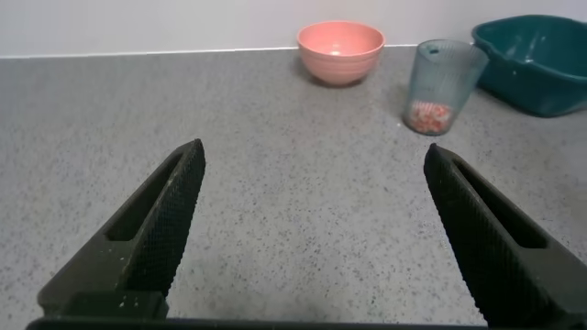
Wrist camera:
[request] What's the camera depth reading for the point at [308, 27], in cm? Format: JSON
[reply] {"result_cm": 53.2}
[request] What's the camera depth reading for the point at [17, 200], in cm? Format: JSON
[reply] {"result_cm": 35.6}
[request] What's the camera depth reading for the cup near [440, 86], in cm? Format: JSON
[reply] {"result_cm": 36.6}
